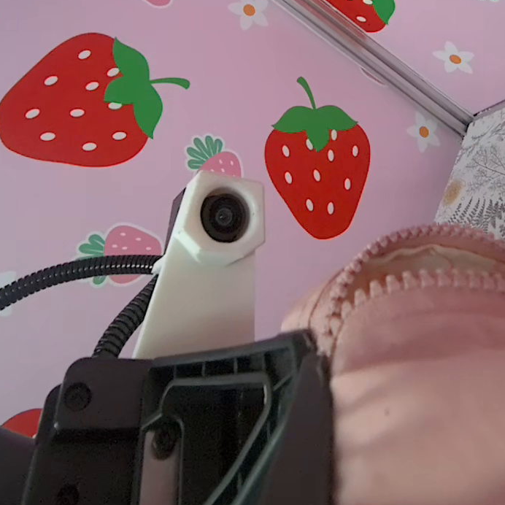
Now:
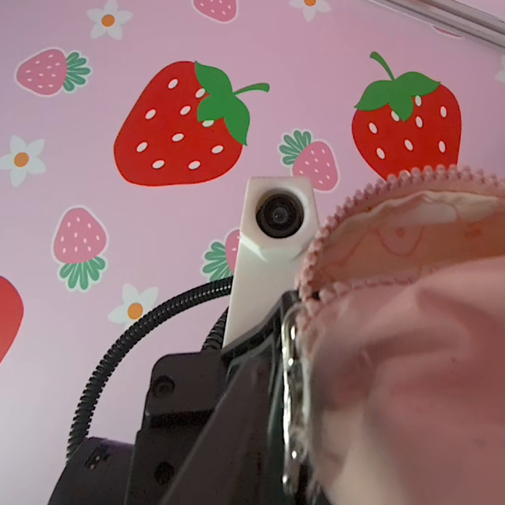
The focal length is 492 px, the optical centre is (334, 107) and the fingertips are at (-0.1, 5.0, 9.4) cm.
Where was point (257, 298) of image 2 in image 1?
[184, 302]
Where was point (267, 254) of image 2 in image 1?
[203, 256]
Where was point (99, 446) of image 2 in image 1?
out of view
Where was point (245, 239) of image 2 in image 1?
[184, 237]
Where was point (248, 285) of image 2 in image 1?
[176, 288]
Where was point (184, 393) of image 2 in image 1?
[101, 407]
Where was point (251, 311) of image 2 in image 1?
[176, 318]
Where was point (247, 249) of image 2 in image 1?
[182, 248]
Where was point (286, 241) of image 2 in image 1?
[227, 246]
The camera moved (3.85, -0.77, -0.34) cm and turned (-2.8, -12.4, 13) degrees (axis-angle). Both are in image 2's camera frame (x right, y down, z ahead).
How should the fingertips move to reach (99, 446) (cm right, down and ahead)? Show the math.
In image 1: out of view, so can't triangulate
Depth by eye ≈ 18.8 cm
Right of the camera ≈ -9.0 cm
Down from the camera ≈ 12.2 cm
Offset = (right, down, depth) - fingertips = (-9.0, 12.2, 18.8) - (-0.1, 5.0, 9.4) = (-8.9, 7.2, 9.4) cm
Between the fingers? no
